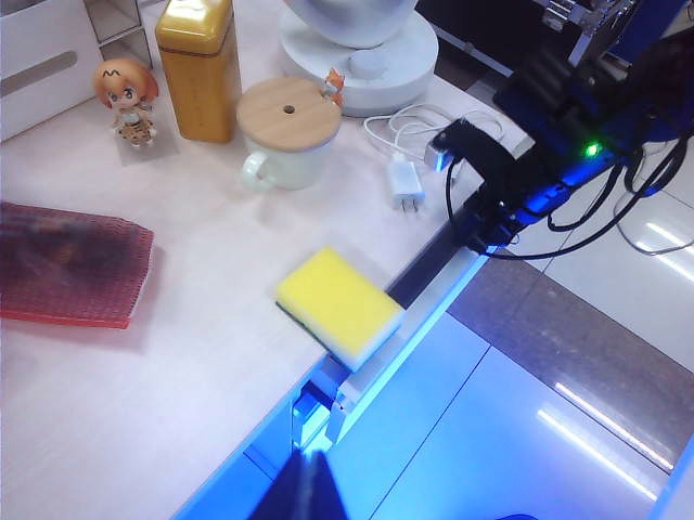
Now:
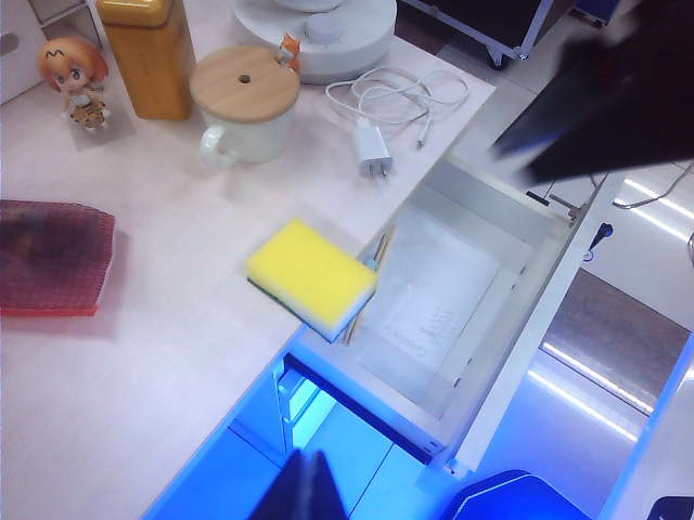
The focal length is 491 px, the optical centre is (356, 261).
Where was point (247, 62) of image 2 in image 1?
[293, 93]
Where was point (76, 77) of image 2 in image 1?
[129, 96]
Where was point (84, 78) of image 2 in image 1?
[135, 97]
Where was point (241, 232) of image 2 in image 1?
[272, 256]
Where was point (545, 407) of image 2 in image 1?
[557, 452]
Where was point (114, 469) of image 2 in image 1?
[133, 483]
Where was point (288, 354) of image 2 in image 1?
[309, 381]
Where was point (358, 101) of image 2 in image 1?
[394, 136]
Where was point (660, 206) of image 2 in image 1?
[686, 255]
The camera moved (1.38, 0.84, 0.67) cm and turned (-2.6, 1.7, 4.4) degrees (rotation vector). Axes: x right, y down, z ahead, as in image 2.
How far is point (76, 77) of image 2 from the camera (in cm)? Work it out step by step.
Same point in image 1: (129, 96)
Lens distortion: small
Corrected for the turn = (129, 96) rotated by (2.6, -1.7, -4.4) degrees = (94, 87)
Shift in x = 94 - 76 = 18 px
Pixels from centre = 94 - 356 = -262 px
Depth = (focal length * move right - pixels from centre * move ahead) / shift = (491 * 1.38 - (-262) * 0.67) / 18 = (677.58 - (-175.54)) / 18 = 853.12 / 18 = 47.4 cm
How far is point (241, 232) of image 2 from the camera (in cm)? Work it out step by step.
Same point in image 1: (272, 256)
Lens distortion: small
Corrected for the turn = (272, 256) rotated by (2.6, -1.7, -4.4) degrees = (256, 241)
Shift in x = 256 - 241 = 15 px
Pixels from centre = 256 - 356 = -100 px
Depth = (focal length * move right - pixels from centre * move ahead) / shift = (491 * 1.38 - (-100) * 0.67) / 15 = (677.58 - (-67)) / 15 = 744.58 / 15 = 49.6 cm
